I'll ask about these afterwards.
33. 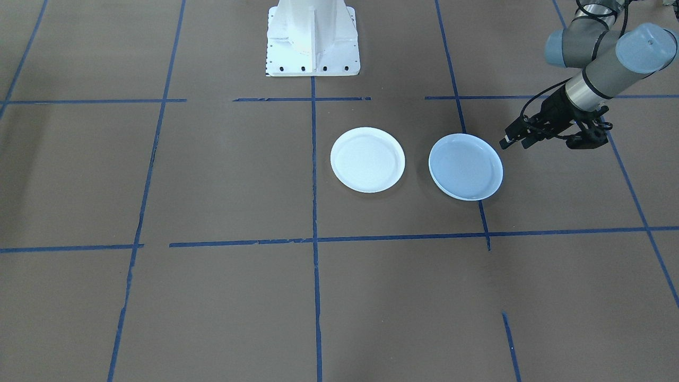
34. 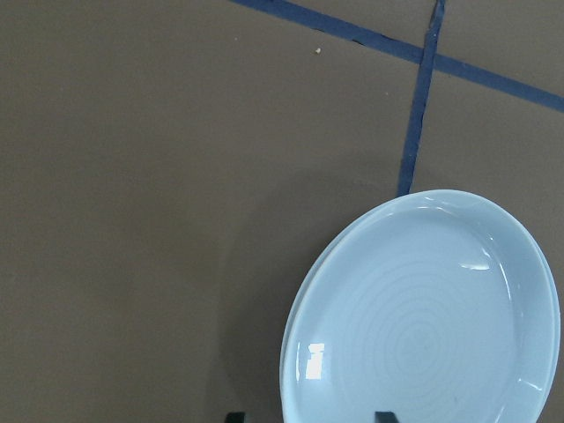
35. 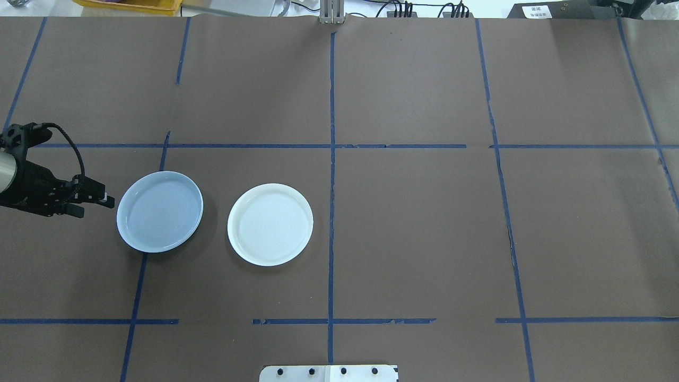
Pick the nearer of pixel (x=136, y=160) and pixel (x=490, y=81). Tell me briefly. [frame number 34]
pixel (x=136, y=160)
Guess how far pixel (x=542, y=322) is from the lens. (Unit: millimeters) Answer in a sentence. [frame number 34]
It's 265mm away.
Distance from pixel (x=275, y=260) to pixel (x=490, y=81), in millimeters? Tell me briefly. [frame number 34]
roughly 177mm
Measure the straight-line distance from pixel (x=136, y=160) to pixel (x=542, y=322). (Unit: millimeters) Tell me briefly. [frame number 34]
Roughly 264mm in a straight line.
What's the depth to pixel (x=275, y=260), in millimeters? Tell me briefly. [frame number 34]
Roughly 227mm from the viewpoint.
